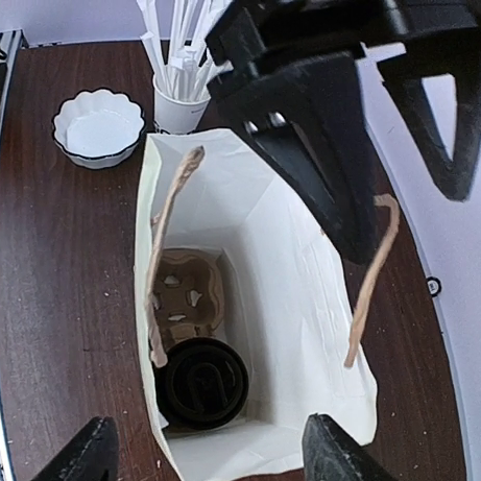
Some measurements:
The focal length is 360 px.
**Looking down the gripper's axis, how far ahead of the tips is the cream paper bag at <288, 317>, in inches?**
7.6

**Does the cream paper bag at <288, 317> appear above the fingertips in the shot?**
yes

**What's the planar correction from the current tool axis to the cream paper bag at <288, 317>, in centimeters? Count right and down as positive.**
(7.2, 9.3)

